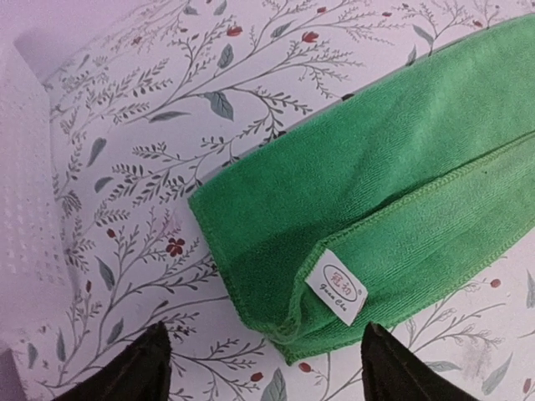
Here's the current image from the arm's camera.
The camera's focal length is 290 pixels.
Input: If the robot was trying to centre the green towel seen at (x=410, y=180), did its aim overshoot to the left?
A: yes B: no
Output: A: yes
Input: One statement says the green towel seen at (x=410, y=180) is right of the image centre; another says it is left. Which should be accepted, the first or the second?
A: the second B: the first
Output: B: the first
